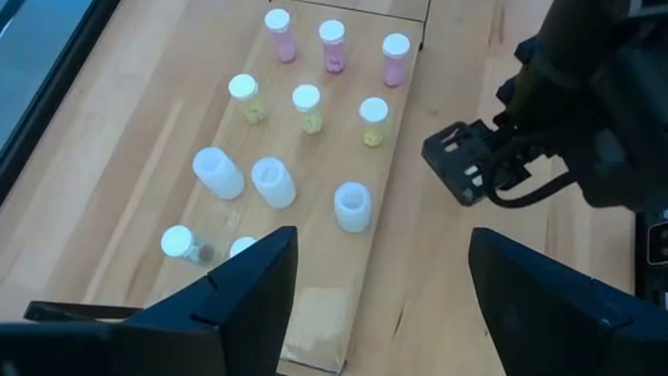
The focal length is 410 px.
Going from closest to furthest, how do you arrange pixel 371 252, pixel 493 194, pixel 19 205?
pixel 493 194 → pixel 371 252 → pixel 19 205

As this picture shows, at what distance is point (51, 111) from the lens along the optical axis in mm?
522

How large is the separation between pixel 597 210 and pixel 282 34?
0.401 meters

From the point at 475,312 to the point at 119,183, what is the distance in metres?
0.430

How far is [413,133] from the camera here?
0.487 m

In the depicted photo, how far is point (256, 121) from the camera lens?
44.8 cm

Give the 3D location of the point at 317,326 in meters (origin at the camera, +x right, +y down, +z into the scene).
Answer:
(-0.015, 0.128, 0.376)

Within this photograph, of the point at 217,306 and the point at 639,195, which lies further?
the point at 639,195

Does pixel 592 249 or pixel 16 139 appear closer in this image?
pixel 592 249

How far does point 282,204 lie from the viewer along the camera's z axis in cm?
40.9

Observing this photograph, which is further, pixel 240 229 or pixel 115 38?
pixel 115 38

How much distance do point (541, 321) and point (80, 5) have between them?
2.107 m

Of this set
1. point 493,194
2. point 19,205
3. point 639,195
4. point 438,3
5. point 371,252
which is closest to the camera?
point 639,195

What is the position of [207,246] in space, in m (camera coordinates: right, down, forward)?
(-0.126, 0.059, 0.409)

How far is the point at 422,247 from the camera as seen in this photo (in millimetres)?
439

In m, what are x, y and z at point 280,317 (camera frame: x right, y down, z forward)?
(-0.012, 0.029, 0.091)

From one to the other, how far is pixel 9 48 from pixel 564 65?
81.35 inches

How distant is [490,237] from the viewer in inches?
3.74

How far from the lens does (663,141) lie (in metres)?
0.154

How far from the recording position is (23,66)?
1593mm

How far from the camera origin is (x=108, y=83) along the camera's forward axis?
53.8 centimetres

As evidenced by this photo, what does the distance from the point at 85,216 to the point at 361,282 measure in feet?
1.087
